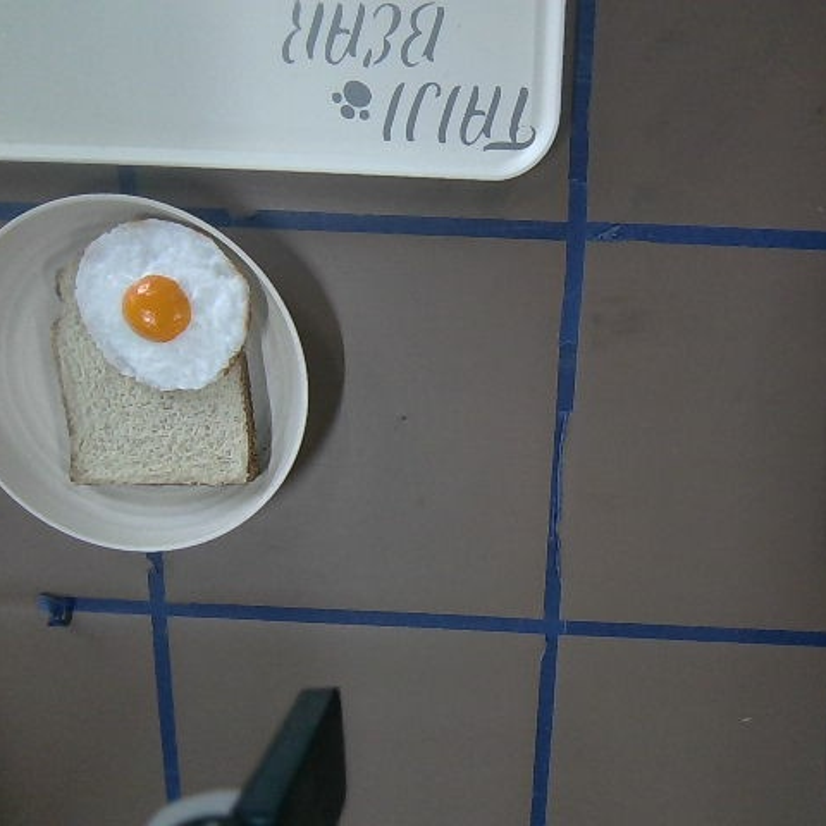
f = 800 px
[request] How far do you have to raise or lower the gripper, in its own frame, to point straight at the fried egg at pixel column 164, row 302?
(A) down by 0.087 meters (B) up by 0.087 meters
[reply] (B)
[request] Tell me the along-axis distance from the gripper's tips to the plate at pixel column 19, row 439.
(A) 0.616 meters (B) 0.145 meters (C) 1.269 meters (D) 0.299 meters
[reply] (D)
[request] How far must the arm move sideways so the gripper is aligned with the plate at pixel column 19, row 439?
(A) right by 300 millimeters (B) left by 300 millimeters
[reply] (B)
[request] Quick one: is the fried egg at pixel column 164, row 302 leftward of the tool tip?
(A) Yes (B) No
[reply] (A)
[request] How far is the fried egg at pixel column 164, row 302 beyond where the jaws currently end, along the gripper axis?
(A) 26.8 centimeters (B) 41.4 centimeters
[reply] (A)
